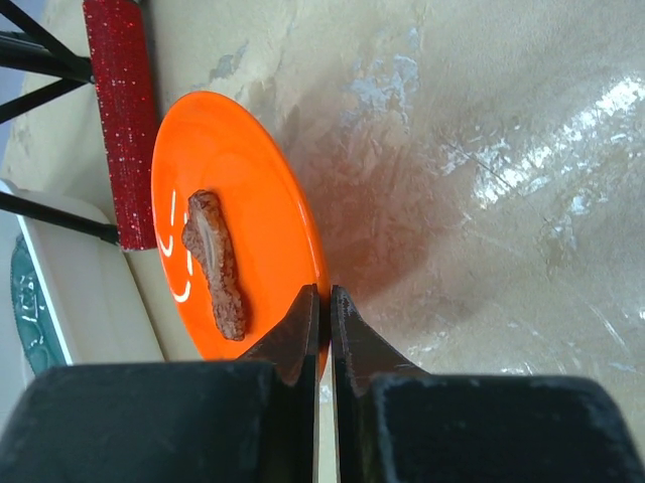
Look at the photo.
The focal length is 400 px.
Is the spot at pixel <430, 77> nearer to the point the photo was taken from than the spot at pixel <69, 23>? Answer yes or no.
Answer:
Yes
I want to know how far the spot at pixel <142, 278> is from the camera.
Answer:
~364 mm
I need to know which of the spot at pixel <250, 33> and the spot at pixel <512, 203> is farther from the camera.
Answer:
The spot at pixel <250, 33>
